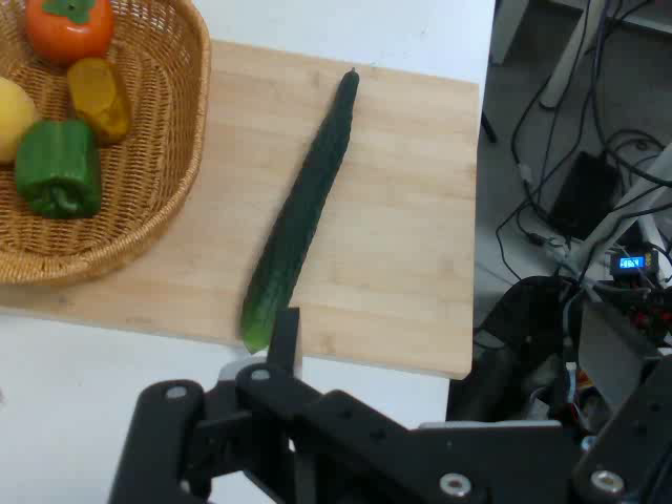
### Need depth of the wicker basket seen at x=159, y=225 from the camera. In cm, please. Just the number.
54.7

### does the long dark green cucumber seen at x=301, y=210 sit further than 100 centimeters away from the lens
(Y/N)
N

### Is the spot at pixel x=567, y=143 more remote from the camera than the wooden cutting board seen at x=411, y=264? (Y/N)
Y

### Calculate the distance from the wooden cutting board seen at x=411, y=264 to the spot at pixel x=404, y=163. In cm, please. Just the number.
12.3

